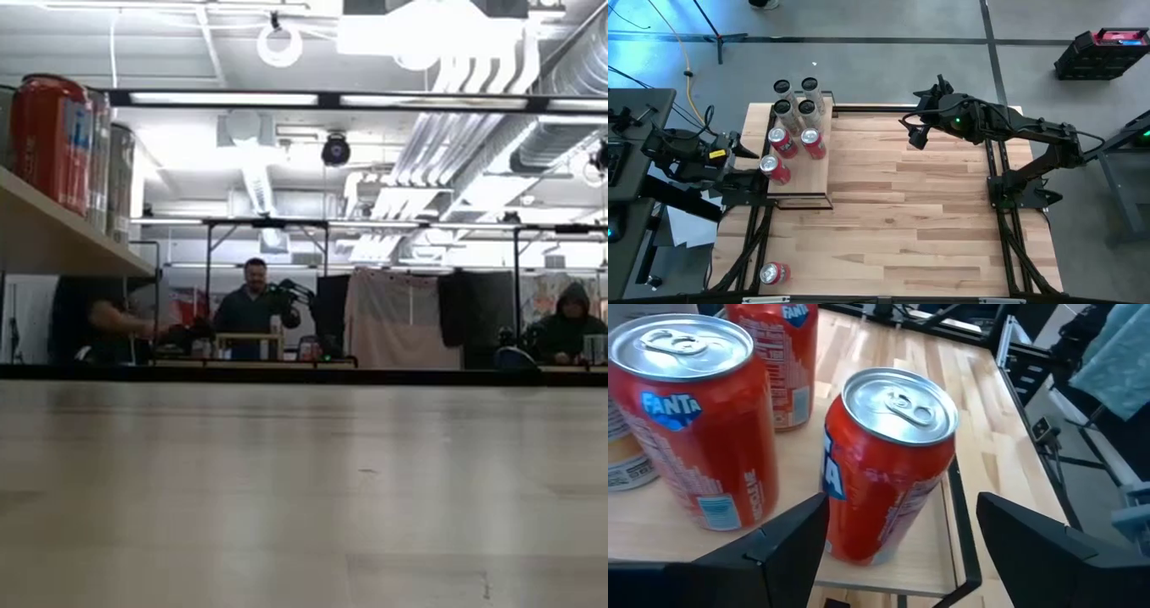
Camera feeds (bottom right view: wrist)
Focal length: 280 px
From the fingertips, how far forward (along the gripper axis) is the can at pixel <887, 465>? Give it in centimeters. 1 centimeter
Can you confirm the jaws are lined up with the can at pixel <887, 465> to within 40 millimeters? yes
